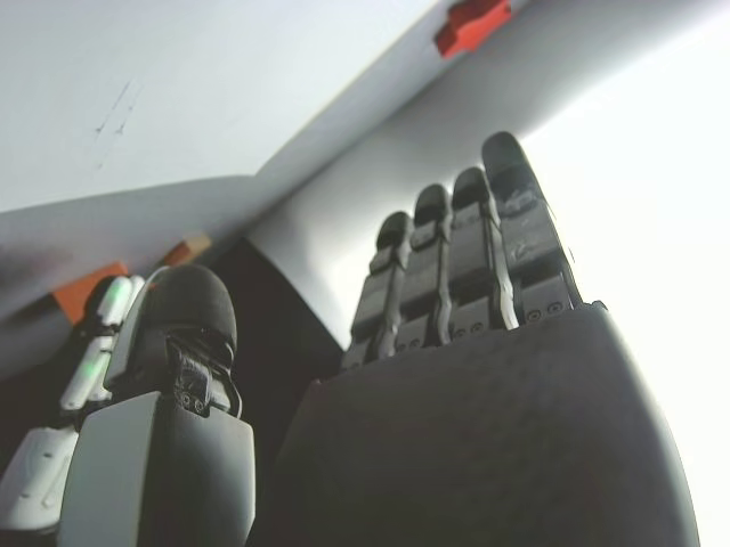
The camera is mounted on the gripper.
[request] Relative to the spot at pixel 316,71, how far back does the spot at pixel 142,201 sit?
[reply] Something like 37 millimetres.
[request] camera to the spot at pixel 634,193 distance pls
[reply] It's about 367 millimetres away.
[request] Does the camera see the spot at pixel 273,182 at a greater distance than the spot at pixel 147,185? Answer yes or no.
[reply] Yes
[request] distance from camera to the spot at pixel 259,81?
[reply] I'd estimate 199 millimetres.
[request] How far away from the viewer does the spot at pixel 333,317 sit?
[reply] About 533 millimetres.
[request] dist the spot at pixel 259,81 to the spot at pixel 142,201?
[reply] Straight line: 130 millimetres.
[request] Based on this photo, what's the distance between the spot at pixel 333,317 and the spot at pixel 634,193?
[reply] Around 385 millimetres.
